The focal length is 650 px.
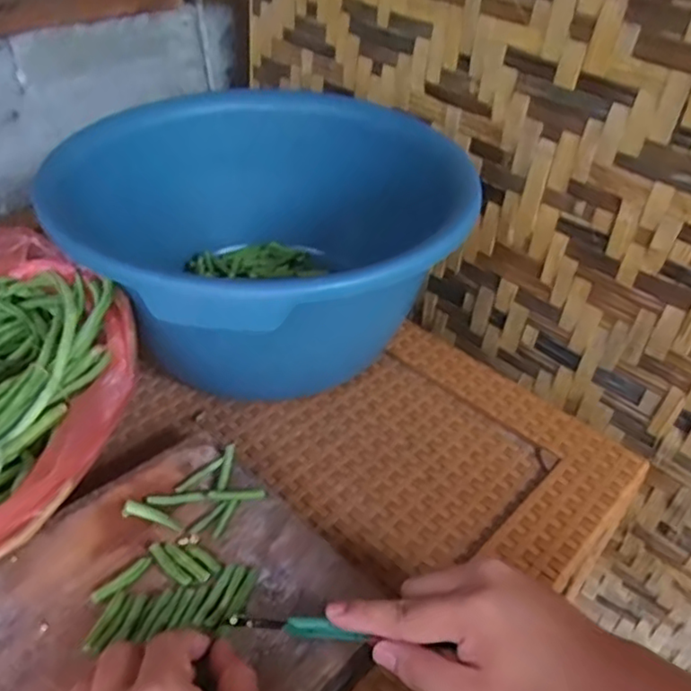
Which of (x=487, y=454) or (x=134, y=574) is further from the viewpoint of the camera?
(x=487, y=454)

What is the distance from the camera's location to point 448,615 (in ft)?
1.174

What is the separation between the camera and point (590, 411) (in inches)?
30.45

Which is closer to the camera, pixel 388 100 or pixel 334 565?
pixel 334 565

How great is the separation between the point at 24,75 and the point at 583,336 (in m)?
0.774

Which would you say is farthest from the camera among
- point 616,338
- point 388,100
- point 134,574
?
point 388,100

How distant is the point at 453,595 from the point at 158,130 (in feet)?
1.846

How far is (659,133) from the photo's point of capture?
0.592m

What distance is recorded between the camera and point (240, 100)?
0.732 m

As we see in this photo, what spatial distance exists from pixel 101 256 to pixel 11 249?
7.9cm

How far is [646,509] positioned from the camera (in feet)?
2.522

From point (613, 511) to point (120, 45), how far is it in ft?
2.859

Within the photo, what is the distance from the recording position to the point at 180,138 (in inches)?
27.92

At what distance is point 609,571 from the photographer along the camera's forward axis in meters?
0.916

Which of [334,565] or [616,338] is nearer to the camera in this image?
[334,565]

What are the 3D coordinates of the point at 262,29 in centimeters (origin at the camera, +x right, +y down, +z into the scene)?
(-11.8, -44.9, 92.2)

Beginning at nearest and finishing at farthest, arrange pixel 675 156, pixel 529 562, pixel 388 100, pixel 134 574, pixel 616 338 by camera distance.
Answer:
pixel 134 574 < pixel 529 562 < pixel 675 156 < pixel 616 338 < pixel 388 100

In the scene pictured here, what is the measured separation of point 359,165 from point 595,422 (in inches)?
16.18

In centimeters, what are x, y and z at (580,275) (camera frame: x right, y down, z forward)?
(25.9, -7.7, 71.6)

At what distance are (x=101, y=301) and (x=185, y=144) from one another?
27.6cm

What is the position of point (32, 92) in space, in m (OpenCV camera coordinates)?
(-0.413, -0.333, 0.857)

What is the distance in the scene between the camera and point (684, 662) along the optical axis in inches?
36.42

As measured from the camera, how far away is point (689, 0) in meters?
0.542
